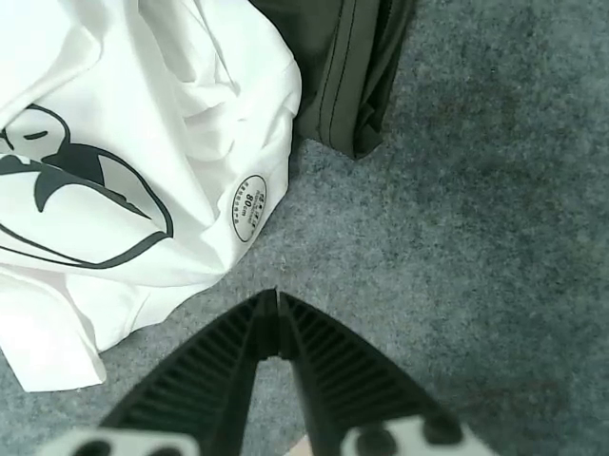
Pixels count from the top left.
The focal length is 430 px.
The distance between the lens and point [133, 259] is 184mm.
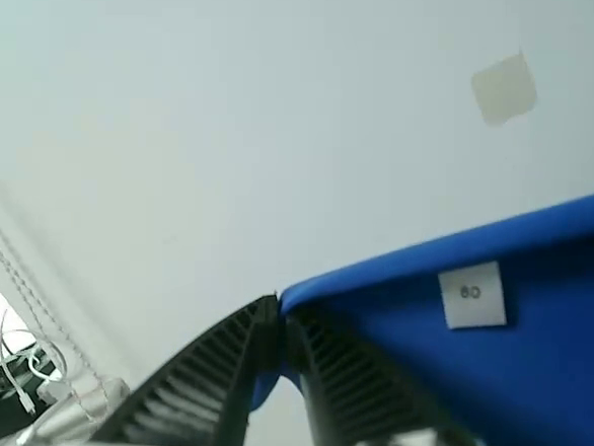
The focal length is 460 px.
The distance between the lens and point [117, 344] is 594mm.
